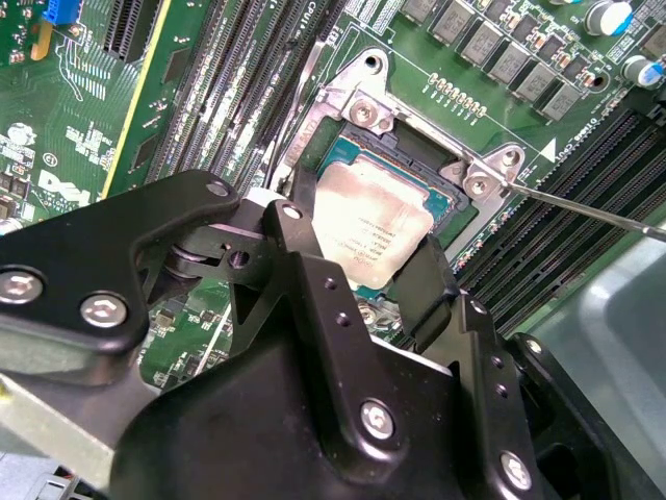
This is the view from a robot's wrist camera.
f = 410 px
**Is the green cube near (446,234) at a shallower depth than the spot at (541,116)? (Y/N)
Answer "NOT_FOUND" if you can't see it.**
NOT_FOUND

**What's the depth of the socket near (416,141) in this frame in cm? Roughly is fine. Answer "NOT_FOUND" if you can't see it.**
14 cm.

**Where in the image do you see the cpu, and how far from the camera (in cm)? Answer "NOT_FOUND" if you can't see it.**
(366,219), 14 cm

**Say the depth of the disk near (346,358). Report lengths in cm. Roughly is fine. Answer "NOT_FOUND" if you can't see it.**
NOT_FOUND

